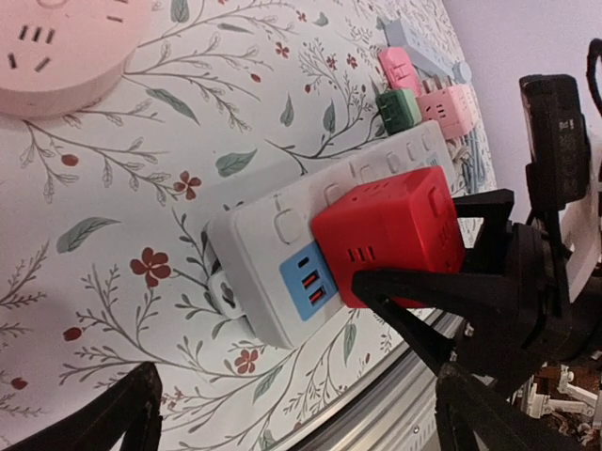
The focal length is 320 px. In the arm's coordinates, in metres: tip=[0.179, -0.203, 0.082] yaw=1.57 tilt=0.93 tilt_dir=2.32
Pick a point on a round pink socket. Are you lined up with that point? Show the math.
Round pink socket: pixel (66, 49)
Spot straight below the gripper: (188, 340)
Gap right in the image ~ -0.080 m
Gap up in the image ~ 0.122 m
Image right, in the arm's axes = (cos(yaw), sin(yaw)) = (cos(1.57), sin(1.57)) = (0.001, 1.000)
Image up, in the arm's axes = (-sin(yaw), cos(yaw)) = (-1.000, 0.001)
Move = gap right * image right + gap up * image up = -0.080 * (0.001, 1.000) + 0.122 * (-1.000, 0.001) = (-0.122, -0.080) m
Goal = tip + move = (0.179, -0.203) + (-0.122, -0.080) = (0.057, -0.283) m
Length of the move = sqrt((-0.122)**2 + (-0.080)**2) = 0.146 m
Lined up (within 0.02 m)? 0.146 >= 0.02, so no
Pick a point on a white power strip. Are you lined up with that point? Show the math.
White power strip: pixel (275, 270)
Spot straight below the gripper: (188, 340)
Gap right in the image ~ 0.028 m
Gap up in the image ~ 0.038 m
Image right, in the arm's axes = (cos(yaw), sin(yaw)) = (cos(1.57), sin(1.57)) = (0.001, 1.000)
Image up, in the arm's axes = (-sin(yaw), cos(yaw)) = (-1.000, 0.001)
Move = gap right * image right + gap up * image up = 0.028 * (0.001, 1.000) + 0.038 * (-1.000, 0.001) = (-0.038, 0.028) m
Goal = tip + move = (0.179, -0.203) + (-0.038, 0.028) = (0.141, -0.175) m
Length of the move = sqrt((-0.038)**2 + 0.028**2) = 0.047 m
Lined up (within 0.02 m)? 0.047 >= 0.02, so no
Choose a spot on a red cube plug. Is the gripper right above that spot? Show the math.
Red cube plug: pixel (396, 221)
Spot straight below the gripper: (188, 340)
Gap right in the image ~ 0.055 m
Gap up in the image ~ 0.059 m
Image right, in the arm's axes = (cos(yaw), sin(yaw)) = (cos(1.57), sin(1.57)) = (0.001, 1.000)
Image up, in the arm's axes = (-sin(yaw), cos(yaw)) = (-1.000, 0.001)
Move = gap right * image right + gap up * image up = 0.055 * (0.001, 1.000) + 0.059 * (-1.000, 0.001) = (-0.059, 0.055) m
Goal = tip + move = (0.179, -0.203) + (-0.059, 0.055) = (0.120, -0.148) m
Length of the move = sqrt((-0.059)**2 + 0.055**2) = 0.081 m
Lined up (within 0.02 m)? 0.081 >= 0.02, so no
